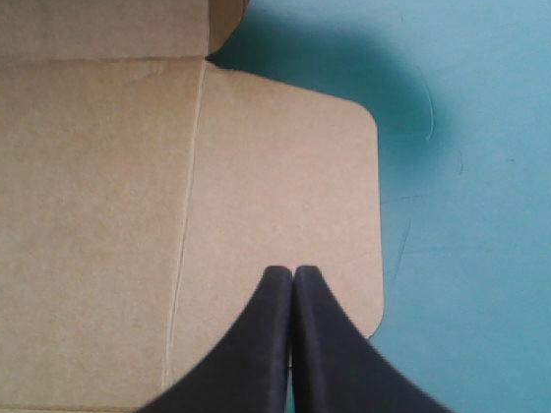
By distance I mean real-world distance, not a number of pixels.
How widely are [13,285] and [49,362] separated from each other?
4.2 cm

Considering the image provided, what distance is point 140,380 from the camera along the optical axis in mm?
222

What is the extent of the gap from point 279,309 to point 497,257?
168 millimetres

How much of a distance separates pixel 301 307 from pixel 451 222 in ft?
0.525

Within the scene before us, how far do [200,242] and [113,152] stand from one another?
0.070 metres

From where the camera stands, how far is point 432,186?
0.797ft

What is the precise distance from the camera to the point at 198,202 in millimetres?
247

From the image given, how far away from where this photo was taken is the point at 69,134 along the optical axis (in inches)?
10.44

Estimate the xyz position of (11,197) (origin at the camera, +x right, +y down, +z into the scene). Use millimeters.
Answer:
(-136, -5, 256)

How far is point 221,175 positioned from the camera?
25.1 cm

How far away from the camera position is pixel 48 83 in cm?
27.7

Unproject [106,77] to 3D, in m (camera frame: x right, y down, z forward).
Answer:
(-0.096, -0.074, 0.276)

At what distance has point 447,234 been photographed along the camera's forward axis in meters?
0.234

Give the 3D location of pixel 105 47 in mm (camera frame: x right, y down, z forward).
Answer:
(-98, -92, 278)

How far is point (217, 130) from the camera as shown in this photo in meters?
0.261

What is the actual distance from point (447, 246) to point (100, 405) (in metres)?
0.171

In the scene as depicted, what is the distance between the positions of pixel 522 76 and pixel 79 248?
24.9 centimetres

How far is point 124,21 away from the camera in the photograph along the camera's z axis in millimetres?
273
